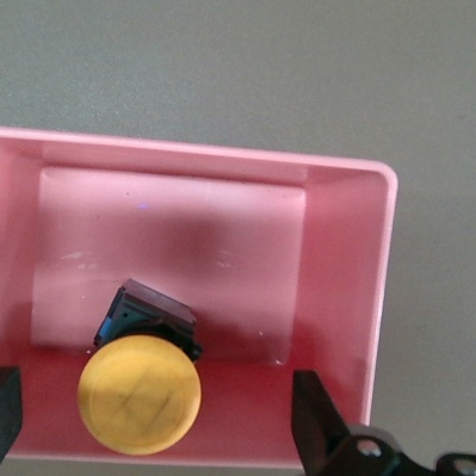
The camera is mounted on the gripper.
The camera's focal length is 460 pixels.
Would a sleeve tailored to the yellow button seen at x=138, y=390 be too loose on the pink tray seen at x=269, y=241?

no

Would it be wrong to call the pink tray seen at x=269, y=241 the smaller one compared with the yellow button seen at x=138, y=390?

yes

